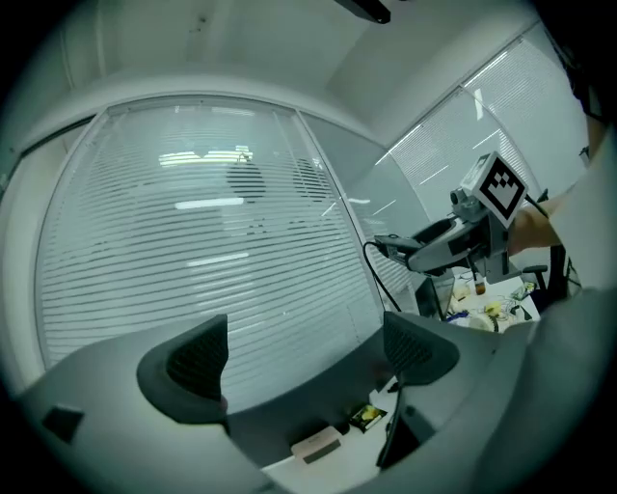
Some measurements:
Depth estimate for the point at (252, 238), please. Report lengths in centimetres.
Somewhere near 43.7 centimetres.

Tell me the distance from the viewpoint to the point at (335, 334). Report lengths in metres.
I'd estimate 0.449 metres.

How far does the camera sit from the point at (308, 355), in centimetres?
38.5 centimetres or so.

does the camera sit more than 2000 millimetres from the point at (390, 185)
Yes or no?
no

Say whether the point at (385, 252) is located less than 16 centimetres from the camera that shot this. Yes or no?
no

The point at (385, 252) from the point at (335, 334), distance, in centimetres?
Close to 36.5 centimetres.

